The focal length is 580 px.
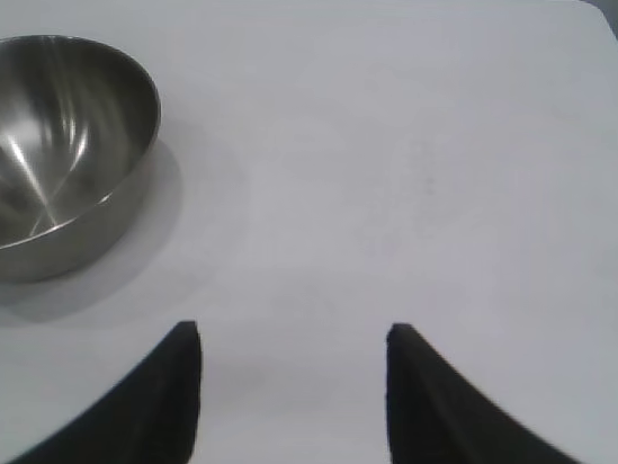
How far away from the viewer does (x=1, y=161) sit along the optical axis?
1.424 feet

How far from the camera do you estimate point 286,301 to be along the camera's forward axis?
37.7cm

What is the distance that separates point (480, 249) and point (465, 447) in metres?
0.338

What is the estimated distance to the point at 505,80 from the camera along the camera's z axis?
1.715 ft

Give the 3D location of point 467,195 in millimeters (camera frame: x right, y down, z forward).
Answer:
(118, -27, 434)

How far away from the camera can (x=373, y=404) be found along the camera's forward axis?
0.333 m

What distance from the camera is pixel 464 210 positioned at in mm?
426

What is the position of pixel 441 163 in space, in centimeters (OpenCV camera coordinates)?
(10.5, -5.4, 45.6)

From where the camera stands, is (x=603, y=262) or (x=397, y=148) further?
(x=397, y=148)

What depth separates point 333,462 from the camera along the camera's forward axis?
31.3 cm

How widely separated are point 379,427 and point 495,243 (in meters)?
0.156

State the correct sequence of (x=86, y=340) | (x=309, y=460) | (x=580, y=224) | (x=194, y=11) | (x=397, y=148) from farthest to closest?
(x=194, y=11), (x=397, y=148), (x=580, y=224), (x=86, y=340), (x=309, y=460)

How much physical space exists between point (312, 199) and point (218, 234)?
7.5 centimetres

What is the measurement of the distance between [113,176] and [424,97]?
27.2 cm

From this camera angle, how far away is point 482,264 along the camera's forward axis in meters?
0.395

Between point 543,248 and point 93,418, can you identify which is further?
point 543,248

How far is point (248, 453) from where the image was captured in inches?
12.47

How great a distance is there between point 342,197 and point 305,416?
6.64 inches

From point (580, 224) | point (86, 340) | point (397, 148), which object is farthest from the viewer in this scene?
point (397, 148)

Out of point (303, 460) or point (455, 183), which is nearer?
point (303, 460)

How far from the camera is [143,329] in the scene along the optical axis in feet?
1.198

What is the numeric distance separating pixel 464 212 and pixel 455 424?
354 millimetres

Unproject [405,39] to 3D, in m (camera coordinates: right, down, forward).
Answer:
(0.095, -0.190, 0.568)
